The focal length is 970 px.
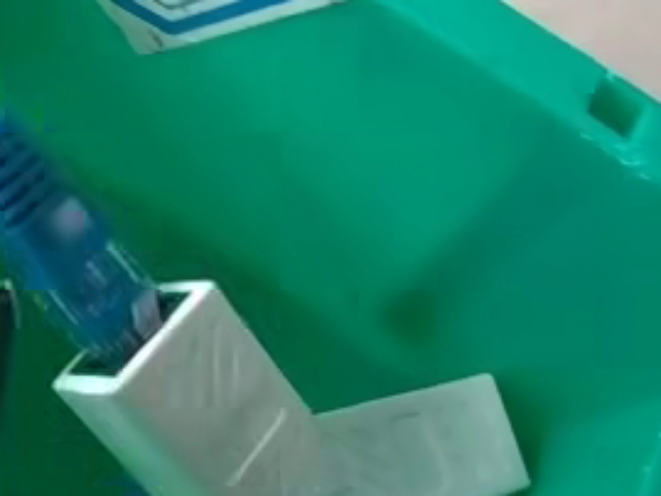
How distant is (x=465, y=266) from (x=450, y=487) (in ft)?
0.117

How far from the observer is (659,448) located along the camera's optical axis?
0.456ft

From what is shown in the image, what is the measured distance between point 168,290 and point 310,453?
34 mm

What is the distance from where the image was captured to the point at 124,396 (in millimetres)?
120

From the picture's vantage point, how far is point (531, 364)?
6.33 inches

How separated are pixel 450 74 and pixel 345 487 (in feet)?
0.219

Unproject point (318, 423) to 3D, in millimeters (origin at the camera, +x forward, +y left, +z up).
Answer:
(151, 2, -27)

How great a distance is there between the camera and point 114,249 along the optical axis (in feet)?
0.394

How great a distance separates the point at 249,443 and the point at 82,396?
2.4 cm

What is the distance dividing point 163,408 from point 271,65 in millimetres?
51

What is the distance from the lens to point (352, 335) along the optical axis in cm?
17.7

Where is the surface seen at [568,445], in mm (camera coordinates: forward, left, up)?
(160, -39, -32)

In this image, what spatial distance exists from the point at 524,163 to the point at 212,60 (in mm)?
49

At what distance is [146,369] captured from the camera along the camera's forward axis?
12.1 cm

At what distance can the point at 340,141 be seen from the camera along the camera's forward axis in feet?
0.473

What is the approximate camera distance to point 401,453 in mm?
155

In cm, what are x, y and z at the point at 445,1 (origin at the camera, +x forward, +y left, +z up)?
(12.3, -1.4, 3.1)

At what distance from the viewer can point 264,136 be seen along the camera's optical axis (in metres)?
0.151
